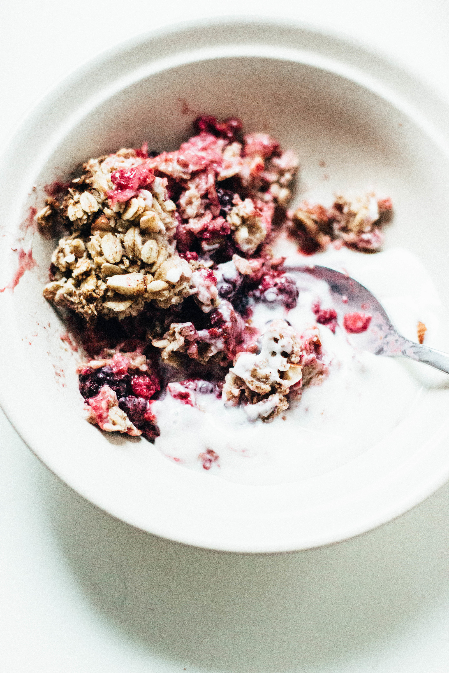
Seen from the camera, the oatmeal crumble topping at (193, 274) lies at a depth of 21.5 cm.
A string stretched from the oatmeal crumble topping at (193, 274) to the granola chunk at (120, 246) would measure 2.4 cm.
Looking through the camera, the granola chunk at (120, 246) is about 20.9 cm away.
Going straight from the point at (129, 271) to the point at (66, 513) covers 8.9 cm.
